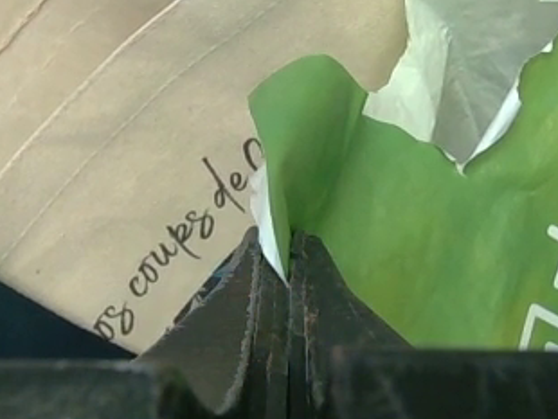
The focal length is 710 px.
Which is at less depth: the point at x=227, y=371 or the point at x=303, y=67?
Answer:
The point at x=227, y=371.
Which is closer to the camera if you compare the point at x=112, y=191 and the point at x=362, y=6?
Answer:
The closer one is the point at x=362, y=6.
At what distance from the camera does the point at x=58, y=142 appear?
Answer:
About 28.1 centimetres from the camera.
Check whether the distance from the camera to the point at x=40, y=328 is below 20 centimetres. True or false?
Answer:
false
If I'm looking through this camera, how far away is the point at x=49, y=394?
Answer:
3.4 centimetres from the camera.
